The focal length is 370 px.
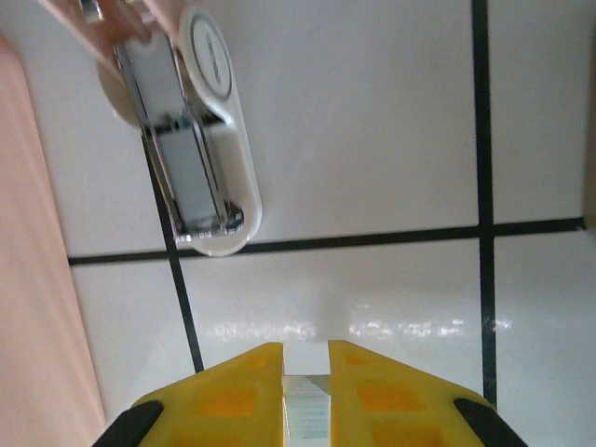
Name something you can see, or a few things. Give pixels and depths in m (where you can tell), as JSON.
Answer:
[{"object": "staples", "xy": [306, 405]}, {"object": "open stapler", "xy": [191, 177], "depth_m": 0.100}]

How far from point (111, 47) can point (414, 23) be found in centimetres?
7.6

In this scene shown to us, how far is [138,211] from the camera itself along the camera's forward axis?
12.6cm

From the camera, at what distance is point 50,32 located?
0.382ft

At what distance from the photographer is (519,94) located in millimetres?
93

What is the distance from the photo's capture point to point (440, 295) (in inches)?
4.37

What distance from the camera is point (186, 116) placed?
0.09 m

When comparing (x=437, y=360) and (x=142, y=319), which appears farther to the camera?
(x=142, y=319)

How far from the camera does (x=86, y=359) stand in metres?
0.15

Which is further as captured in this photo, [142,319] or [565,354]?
[142,319]

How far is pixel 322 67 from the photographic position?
0.10 m

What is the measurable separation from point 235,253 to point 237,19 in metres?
0.07

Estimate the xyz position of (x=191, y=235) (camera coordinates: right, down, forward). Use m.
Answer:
(-0.032, 0.002, 0.109)

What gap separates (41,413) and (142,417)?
9.7 centimetres

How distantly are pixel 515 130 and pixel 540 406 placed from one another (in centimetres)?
8.5

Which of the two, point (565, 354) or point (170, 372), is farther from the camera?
point (170, 372)

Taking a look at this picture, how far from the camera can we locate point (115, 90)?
3.65 inches

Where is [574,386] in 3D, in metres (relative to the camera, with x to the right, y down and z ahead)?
(0.083, 0.048, 0.109)
